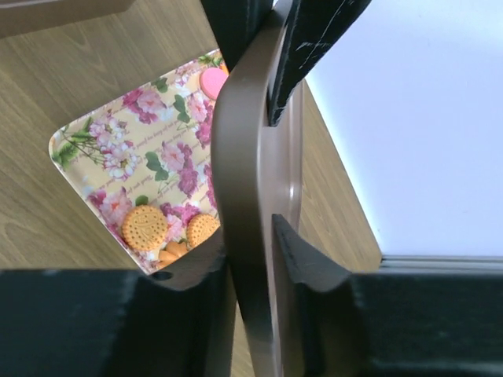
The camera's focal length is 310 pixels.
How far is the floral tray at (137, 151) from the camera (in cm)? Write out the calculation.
Real size ≈ 15.5 cm
Opposite edges: (128, 92), (193, 216)
Size in the image = √((193 - 128)² + (216 - 92)²) = 140 px
Depth = focal length × real size / size in the image = 310 × 15.5 / 140 = 34.3 cm
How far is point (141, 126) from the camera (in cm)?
34.0
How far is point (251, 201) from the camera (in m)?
0.08
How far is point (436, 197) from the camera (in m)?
0.69
